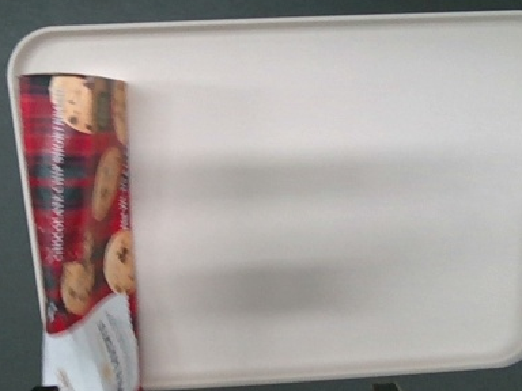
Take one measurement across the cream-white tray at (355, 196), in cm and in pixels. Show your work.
Real size ≈ 26.7 cm
Edge pixels: (285, 19), (299, 379)
Size in pixels = √((299 − 285)² + (379 − 19)²) = 360 px
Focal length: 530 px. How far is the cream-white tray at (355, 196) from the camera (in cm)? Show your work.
Depth = focal length × real size / size in pixels = 530 × 26.7 / 360 = 39.3 cm
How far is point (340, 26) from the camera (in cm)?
35.6
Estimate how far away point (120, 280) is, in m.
0.364
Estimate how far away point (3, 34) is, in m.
0.349
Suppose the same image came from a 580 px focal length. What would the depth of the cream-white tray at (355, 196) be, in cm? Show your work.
Depth = focal length × real size / size in pixels = 580 × 26.7 / 360 = 43.0 cm
